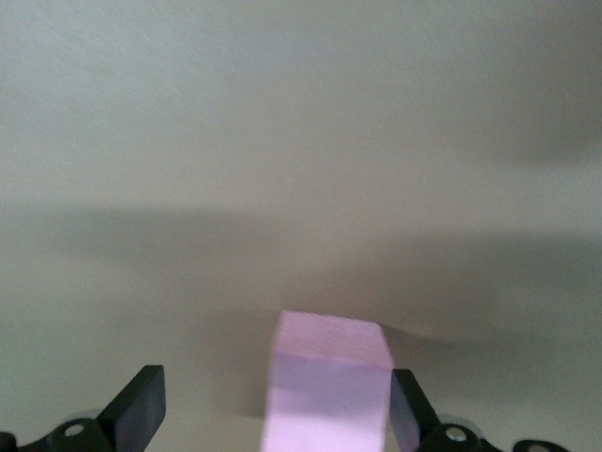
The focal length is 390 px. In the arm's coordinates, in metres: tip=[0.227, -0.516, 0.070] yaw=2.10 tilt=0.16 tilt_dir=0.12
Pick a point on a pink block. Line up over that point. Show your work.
Pink block: pixel (331, 368)
Spot straight below the gripper: (284, 358)
Error right in the picture ≈ 0.023 m
Error up in the picture ≈ -0.004 m
Picture right, in the arm's axes = (cos(yaw), sin(yaw)) = (cos(2.10), sin(2.10)) = (-0.505, 0.863)
Picture up, in the arm's axes = (-sin(yaw), cos(yaw)) = (-0.863, -0.505)
Move = error right × picture right + error up × picture up = 0.023 × (-0.505, 0.863) + (-0.004) × (-0.863, -0.505) = (-0.008, 0.022) m
Goal = tip + move = (0.227, -0.516) + (-0.008, 0.022) = (0.219, -0.494) m
Length of the move = √((-0.008)² + 0.022²) = 0.023 m
Lined up before moving (within 0.02 m)? 0.023 ≥ 0.02, so no
